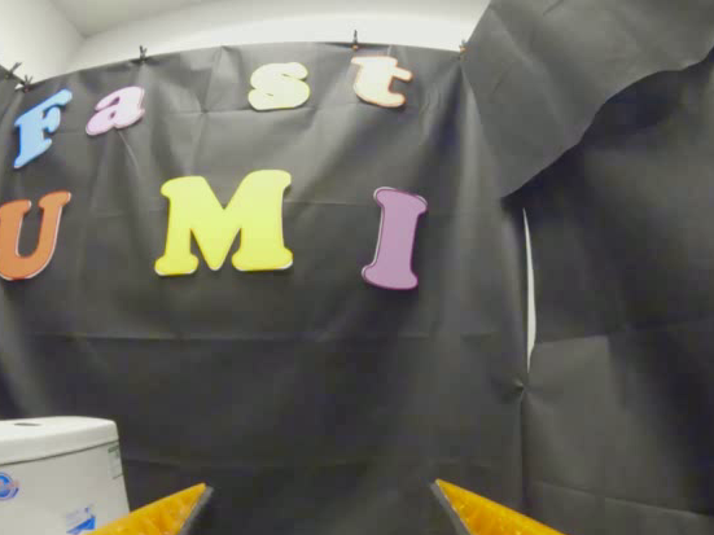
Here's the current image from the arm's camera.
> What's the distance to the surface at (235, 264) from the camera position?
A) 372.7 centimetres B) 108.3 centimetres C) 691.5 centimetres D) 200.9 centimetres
B
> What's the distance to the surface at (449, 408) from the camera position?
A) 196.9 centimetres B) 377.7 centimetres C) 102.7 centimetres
C
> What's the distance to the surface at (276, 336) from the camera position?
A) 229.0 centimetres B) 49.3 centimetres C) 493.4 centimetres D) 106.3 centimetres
D
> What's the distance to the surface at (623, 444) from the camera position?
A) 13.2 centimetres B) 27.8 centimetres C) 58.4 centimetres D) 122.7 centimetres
C
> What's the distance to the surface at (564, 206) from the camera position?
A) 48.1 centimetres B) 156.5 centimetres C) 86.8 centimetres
C
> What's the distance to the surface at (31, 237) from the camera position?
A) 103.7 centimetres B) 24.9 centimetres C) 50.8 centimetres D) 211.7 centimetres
A
